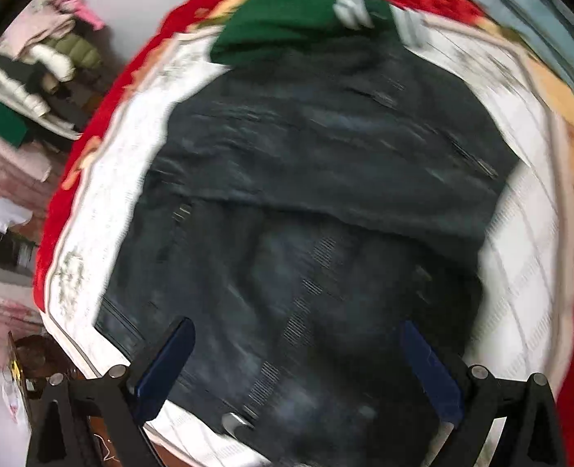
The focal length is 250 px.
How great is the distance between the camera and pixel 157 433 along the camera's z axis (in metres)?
0.220

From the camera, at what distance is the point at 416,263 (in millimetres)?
189

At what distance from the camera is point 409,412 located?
0.481 ft

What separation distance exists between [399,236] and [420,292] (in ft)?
0.166

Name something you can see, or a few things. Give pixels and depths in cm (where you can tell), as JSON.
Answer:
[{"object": "dark navy jacket", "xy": [315, 220], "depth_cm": 22.8}, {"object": "folded green garment", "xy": [290, 19]}, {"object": "white quilted cover", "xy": [524, 261]}]

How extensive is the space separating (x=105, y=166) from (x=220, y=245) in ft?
1.267

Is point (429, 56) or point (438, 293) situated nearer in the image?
point (438, 293)

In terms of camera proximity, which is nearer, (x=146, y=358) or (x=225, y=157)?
(x=146, y=358)

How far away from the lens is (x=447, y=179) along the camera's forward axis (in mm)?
200

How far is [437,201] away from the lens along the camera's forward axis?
0.198 meters

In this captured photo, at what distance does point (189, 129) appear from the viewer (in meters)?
0.304

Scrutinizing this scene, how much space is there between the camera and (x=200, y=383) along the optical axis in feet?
0.683

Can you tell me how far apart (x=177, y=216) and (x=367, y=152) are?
0.733 ft

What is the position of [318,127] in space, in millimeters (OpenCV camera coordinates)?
(35, -119, 260)

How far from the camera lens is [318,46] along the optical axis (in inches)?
11.84

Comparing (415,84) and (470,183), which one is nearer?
(470,183)

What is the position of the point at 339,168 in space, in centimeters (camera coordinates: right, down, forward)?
(5.1, -6.4, 23.8)

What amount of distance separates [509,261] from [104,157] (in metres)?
0.690
